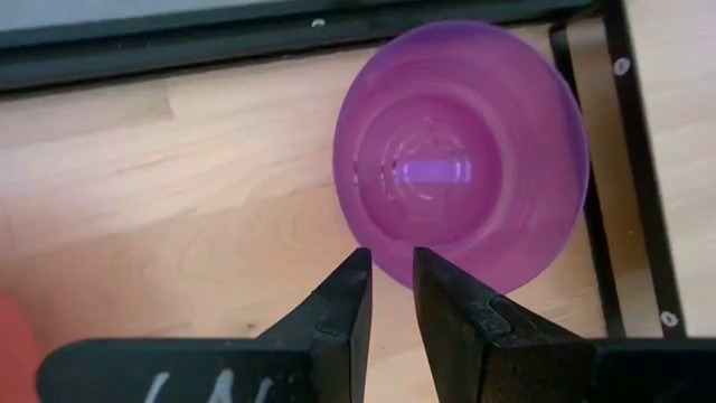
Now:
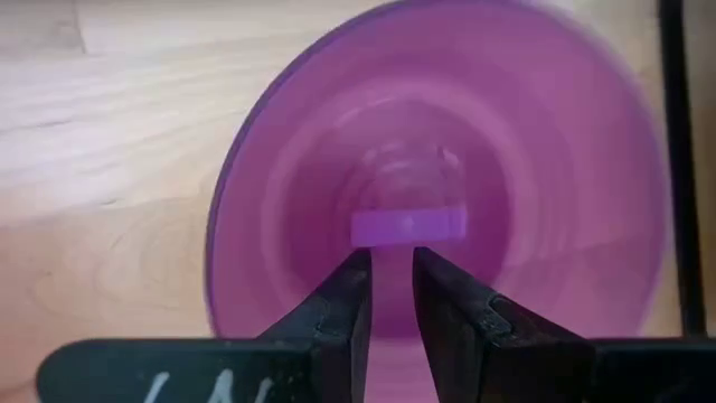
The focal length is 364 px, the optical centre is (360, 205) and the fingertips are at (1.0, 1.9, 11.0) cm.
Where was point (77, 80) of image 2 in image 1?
[168, 134]
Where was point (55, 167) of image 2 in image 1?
[152, 191]
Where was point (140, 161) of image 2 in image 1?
[211, 183]
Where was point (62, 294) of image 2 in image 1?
[158, 276]
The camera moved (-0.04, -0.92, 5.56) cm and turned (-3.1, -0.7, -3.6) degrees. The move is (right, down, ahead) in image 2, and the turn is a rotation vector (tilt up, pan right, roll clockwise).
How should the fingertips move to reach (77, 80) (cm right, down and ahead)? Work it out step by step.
In image 1: (168, 134)
Lens distortion: small
With the camera's turn undone = (168, 134) rotated by (3.1, 0.7, 3.6) degrees = (177, 102)
Shift in x = 177 - 77 = 100 px
Pixels from centre = 177 - 360 = -183 px
Depth = (focal length * move right - pixels from centre * move ahead) / shift = (364 * (-0.04) - (-183) * 5.56) / 100 = (-14.56 - (-1017.48)) / 100 = 1002.92 / 100 = 10.0 cm
Right of the camera = (x - centre x) * depth / focal length = (77 - 360) * 10.0 / 364 = -7.8 cm
Down from the camera = (y - centre y) * depth / focal length = (80 - 205) * 10.0 / 364 = -3.4 cm
From the fingertips = (right, down, depth) - fingertips = (-7.8, -3.4, 10.0) - (1.0, 1.9, 11.0) = (-8.8, -5.3, -1.0) cm
If I closed now, would that point be between the fingertips? no
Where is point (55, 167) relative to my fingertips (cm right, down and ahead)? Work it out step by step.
In image 1: (152, 191)
Lens distortion: small
With the camera's turn undone = (152, 191) rotated by (3.1, 0.7, 3.6) degrees = (159, 159)
Shift in x = 159 - 55 = 104 px
Pixels from centre = 159 - 360 = -201 px
Depth = (focal length * move right - pixels from centre * move ahead) / shift = (364 * (-0.04) - (-201) * 5.56) / 104 = (-14.56 - (-1117.56)) / 104 = 1103 / 104 = 10.6 cm
Right of the camera = (x - centre x) * depth / focal length = (55 - 360) * 10.6 / 364 = -8.9 cm
Down from the camera = (y - centre y) * depth / focal length = (167 - 205) * 10.6 / 364 = -1.1 cm
From the fingertips = (right, down, depth) - fingertips = (-8.9, -1.1, 10.6) - (1.0, 1.9, 11.0) = (-9.9, -3.0, -0.4) cm
If I closed now, would that point be between the fingertips? no
